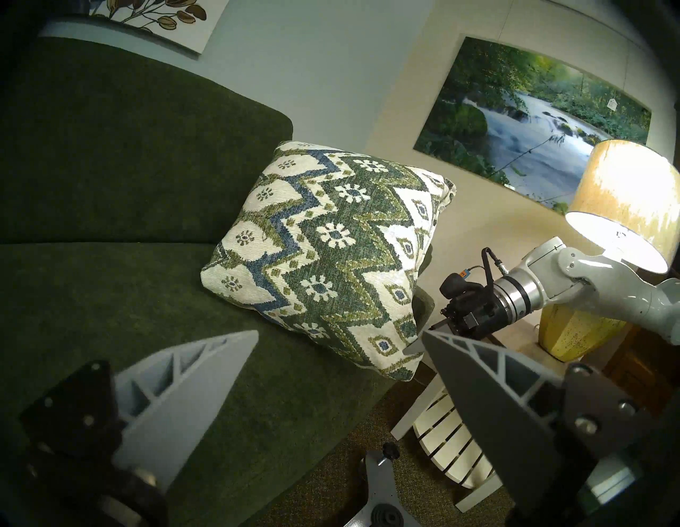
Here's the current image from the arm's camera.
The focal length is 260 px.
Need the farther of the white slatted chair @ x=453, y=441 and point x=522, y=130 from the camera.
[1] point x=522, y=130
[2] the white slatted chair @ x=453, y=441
[1] point x=522, y=130
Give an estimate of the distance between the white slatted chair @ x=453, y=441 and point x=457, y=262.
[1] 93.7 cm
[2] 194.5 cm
[1] 93.7 cm
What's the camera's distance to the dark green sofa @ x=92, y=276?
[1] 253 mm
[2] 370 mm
[2] 370 mm
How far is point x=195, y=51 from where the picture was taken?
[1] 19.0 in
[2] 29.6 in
[2] 29.6 in
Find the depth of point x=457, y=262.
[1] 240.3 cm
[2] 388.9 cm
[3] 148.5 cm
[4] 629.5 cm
[3] 148.5 cm
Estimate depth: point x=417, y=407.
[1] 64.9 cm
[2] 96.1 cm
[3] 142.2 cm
[2] 96.1 cm
